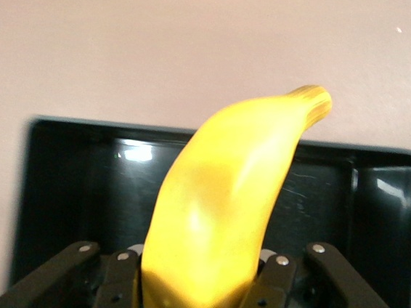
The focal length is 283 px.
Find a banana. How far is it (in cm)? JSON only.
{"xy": [229, 178], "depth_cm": 10.4}
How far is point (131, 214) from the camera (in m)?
0.326
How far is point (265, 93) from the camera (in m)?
0.320
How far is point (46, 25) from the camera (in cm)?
34.5
